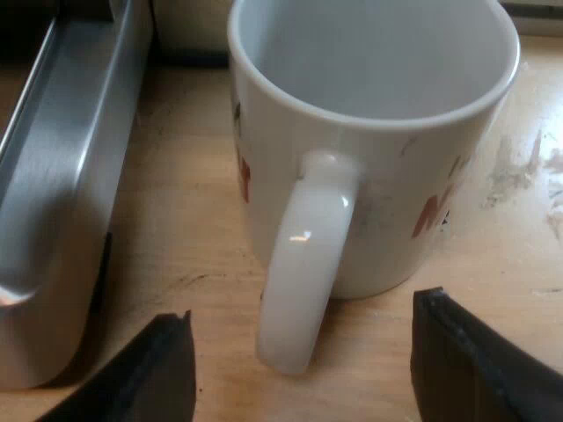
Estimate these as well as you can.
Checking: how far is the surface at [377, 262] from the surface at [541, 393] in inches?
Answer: 4.4 inches
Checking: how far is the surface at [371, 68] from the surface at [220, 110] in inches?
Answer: 3.5 inches
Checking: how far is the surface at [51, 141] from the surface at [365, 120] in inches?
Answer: 4.2 inches
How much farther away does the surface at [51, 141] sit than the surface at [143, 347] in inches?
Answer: 3.0 inches
